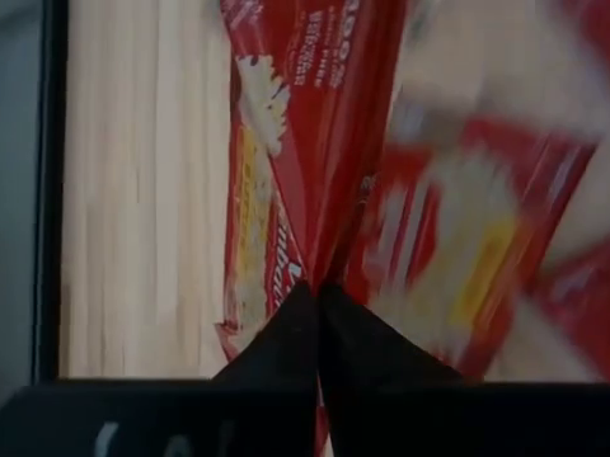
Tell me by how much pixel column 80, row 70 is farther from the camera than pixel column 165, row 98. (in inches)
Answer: 2.3 in.
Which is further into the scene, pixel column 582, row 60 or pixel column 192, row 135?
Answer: That's pixel column 192, row 135.
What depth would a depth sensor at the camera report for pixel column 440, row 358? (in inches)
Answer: Maybe 8.8 in.
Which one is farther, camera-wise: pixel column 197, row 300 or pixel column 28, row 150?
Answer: Pixel column 28, row 150 is deeper.
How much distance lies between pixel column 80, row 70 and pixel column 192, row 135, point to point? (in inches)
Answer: Around 7.2 in, point to point.
